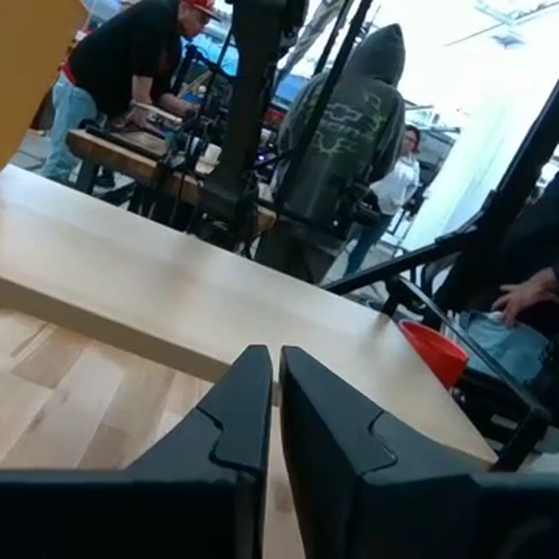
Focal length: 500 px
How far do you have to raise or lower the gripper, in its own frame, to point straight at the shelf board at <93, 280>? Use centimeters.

It's 3.1 cm down.

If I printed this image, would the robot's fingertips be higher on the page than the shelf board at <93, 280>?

No.

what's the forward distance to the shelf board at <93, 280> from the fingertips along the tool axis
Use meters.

Still 0.146 m.

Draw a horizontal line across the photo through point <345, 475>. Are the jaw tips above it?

Yes.

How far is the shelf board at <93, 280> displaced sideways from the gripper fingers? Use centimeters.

Maybe 8.4 cm to the left.

